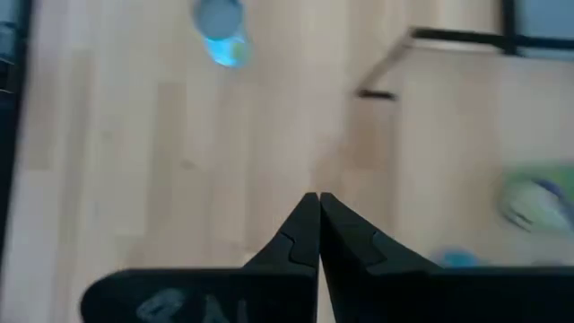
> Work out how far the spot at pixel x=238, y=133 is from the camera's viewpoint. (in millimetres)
That's 424 mm.
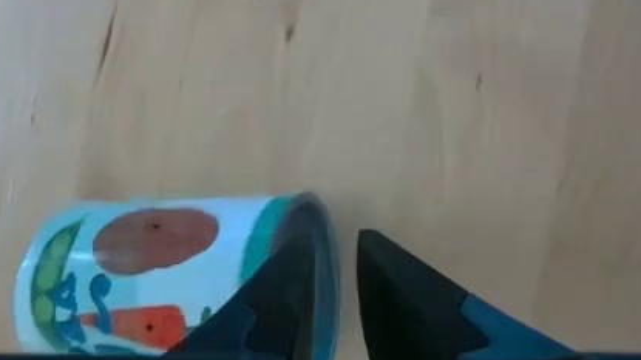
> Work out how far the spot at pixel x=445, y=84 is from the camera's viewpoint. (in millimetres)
That's 173 mm.
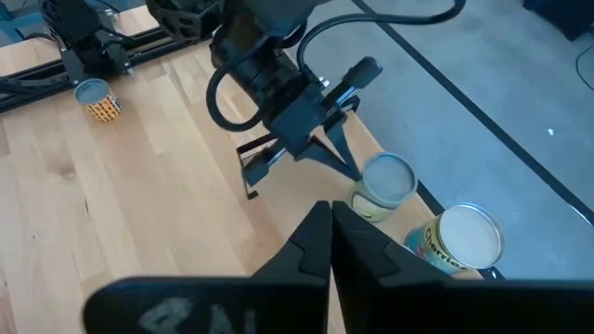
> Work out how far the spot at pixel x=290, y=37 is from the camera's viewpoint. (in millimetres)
That's 289 mm.
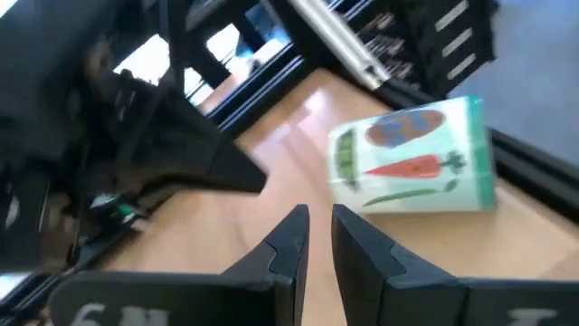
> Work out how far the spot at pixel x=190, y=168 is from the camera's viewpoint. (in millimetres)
That's 159 mm.
